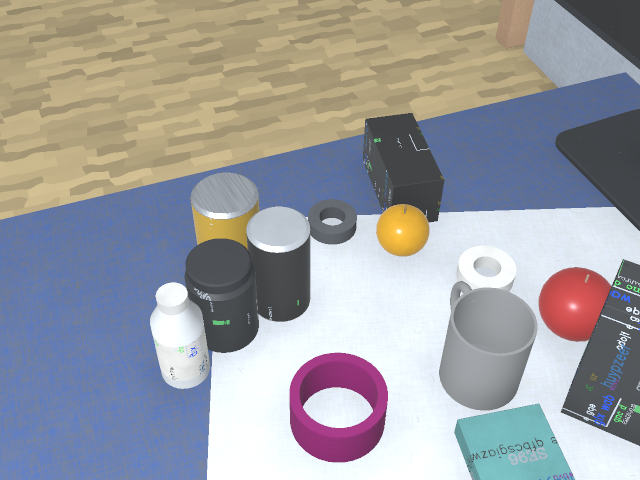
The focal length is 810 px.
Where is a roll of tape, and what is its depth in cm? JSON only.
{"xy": [490, 261], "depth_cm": 94.7}
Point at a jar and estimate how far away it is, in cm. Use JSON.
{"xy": [224, 293], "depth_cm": 79.5}
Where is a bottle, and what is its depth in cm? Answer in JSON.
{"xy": [179, 337], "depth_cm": 77.5}
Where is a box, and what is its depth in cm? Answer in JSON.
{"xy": [402, 164], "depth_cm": 97.5}
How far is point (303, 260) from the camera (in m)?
0.838
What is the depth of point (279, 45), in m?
2.650
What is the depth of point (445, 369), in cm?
82.1
